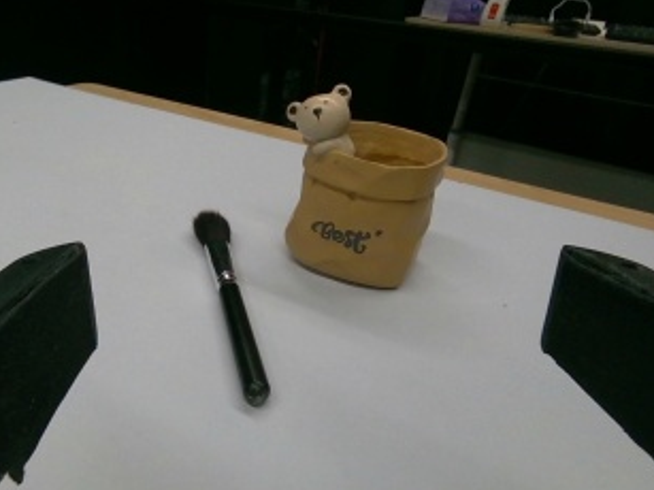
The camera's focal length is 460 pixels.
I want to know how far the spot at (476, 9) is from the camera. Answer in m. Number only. 1.170
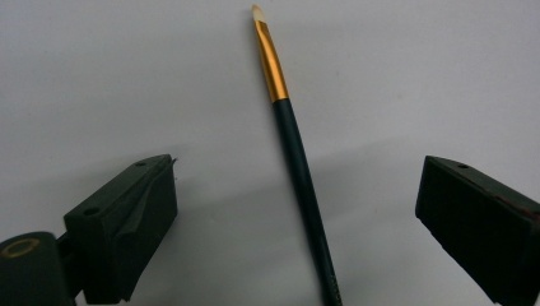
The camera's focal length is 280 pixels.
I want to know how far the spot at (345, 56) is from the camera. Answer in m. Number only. 0.126
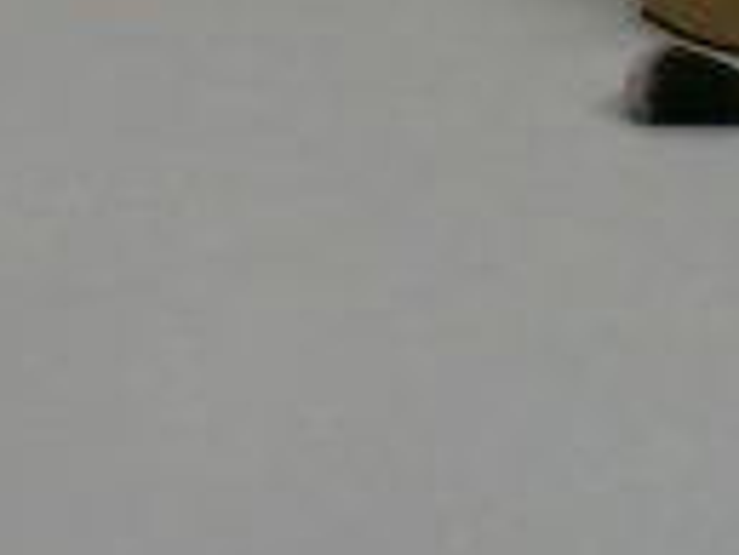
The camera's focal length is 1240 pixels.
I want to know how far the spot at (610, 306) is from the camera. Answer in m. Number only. 0.282
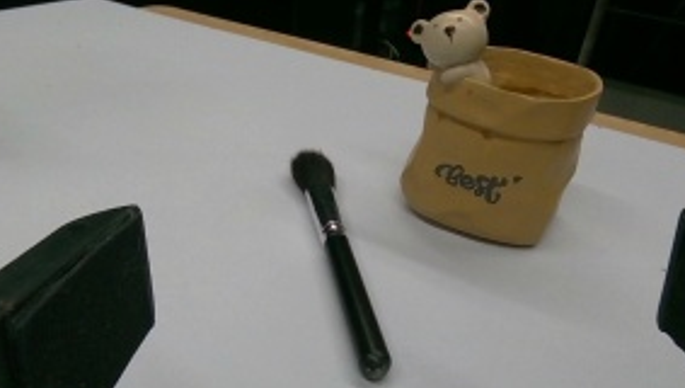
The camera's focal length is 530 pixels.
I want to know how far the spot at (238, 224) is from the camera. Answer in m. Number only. 0.261
